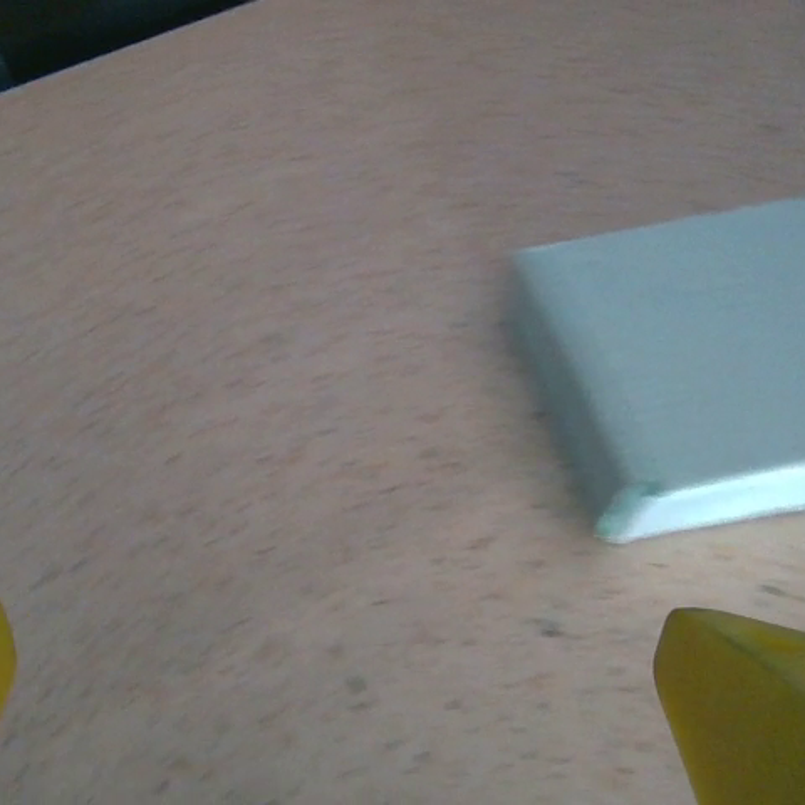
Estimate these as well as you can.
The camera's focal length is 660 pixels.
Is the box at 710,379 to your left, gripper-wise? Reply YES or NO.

NO

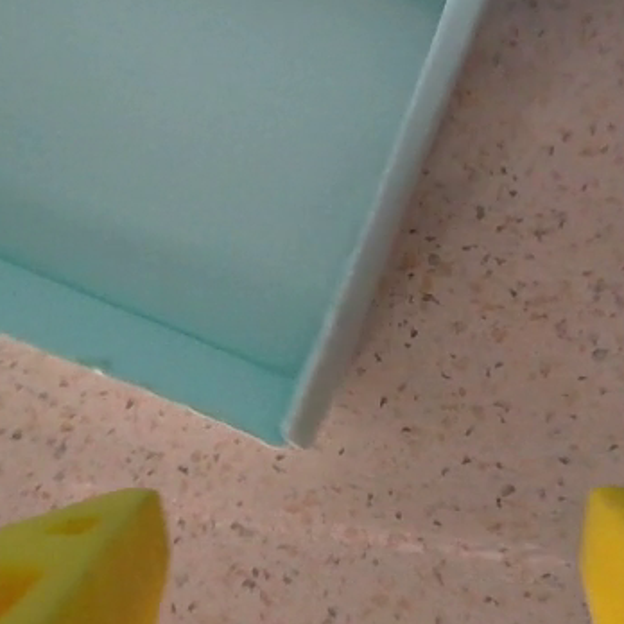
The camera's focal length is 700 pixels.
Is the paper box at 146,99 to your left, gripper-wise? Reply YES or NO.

YES

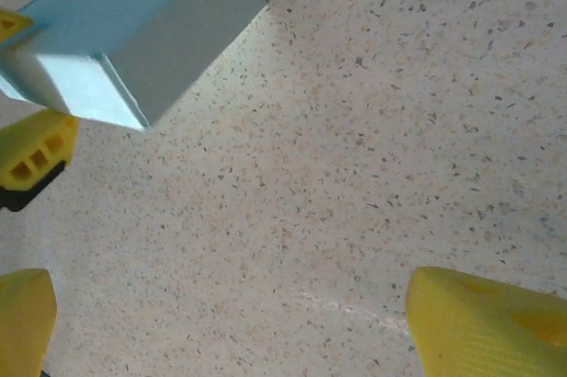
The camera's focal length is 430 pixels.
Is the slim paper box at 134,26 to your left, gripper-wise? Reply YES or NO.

YES

